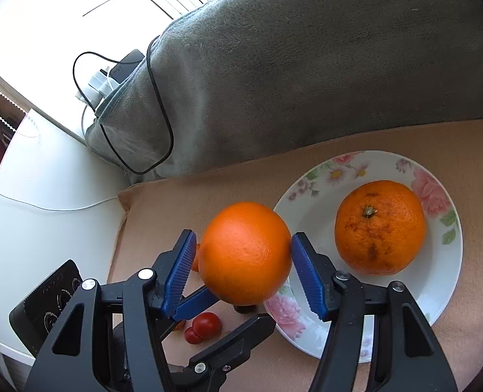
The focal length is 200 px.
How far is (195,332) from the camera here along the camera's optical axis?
0.200m

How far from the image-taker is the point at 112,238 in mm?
438

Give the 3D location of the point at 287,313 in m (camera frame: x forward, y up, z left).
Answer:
(0.149, -0.100, -0.039)

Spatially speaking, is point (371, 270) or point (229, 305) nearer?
point (371, 270)

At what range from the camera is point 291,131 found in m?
0.190

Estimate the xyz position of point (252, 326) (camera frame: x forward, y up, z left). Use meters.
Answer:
(0.093, -0.071, -0.006)

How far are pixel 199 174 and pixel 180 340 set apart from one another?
26.8cm

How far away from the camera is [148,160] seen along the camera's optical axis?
0.332m

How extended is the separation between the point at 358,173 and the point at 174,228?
284 mm

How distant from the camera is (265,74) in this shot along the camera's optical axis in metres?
0.132

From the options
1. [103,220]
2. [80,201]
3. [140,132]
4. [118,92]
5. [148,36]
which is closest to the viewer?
[118,92]

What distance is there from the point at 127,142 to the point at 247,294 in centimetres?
28.4

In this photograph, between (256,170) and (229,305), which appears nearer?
(229,305)

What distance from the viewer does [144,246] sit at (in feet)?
1.200

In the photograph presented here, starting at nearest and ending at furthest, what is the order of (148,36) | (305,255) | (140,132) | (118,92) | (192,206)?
(305,255) < (118,92) < (140,132) < (192,206) < (148,36)

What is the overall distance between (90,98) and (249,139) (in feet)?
0.874

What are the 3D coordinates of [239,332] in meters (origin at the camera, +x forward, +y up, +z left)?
(0.090, -0.073, 0.001)

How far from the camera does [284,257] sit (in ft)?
0.384

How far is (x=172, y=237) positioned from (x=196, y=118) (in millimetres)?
209

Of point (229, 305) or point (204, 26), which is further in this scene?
point (229, 305)

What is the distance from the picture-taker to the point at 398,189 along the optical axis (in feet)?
0.344

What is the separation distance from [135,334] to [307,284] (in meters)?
0.077

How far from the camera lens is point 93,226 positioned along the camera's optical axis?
399 millimetres
